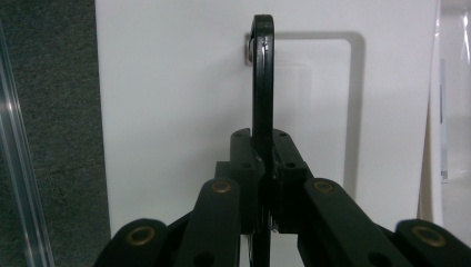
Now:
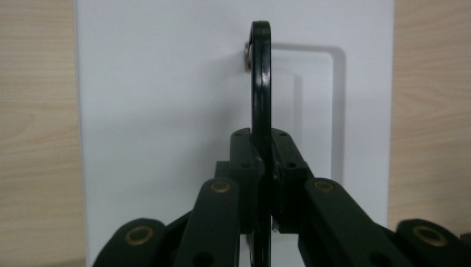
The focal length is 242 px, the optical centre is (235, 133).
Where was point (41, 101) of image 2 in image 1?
hidden
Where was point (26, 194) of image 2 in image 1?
hidden
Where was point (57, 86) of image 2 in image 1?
hidden
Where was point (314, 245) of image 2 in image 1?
on the gripper
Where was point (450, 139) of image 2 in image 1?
out of view
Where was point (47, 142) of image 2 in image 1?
hidden
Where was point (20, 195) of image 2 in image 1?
hidden
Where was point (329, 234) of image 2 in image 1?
on the gripper
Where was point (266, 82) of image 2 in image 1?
moved
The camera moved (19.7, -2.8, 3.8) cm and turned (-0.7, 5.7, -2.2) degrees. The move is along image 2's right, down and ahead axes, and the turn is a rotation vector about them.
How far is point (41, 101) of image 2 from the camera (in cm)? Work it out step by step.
In image 1: hidden, so can't triangulate
Depth ≈ 24.4 cm
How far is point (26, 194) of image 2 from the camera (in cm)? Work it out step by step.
In image 1: hidden, so can't triangulate
Depth ≈ 25.0 cm
